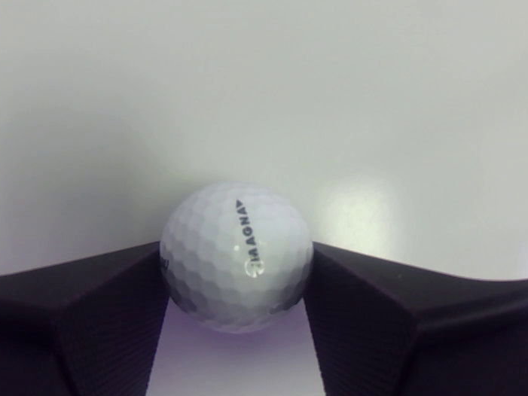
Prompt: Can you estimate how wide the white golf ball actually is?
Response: 0.052 m

